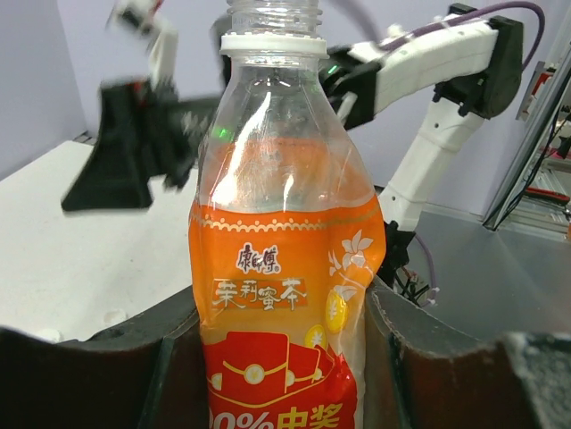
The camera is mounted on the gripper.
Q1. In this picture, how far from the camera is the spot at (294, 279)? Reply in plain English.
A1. About 8.7 cm from the camera.

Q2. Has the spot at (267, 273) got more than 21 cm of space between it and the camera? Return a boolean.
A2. False

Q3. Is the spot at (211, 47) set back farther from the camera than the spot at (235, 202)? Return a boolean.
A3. True

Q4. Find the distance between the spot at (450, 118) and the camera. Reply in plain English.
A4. I'd estimate 50.4 cm.

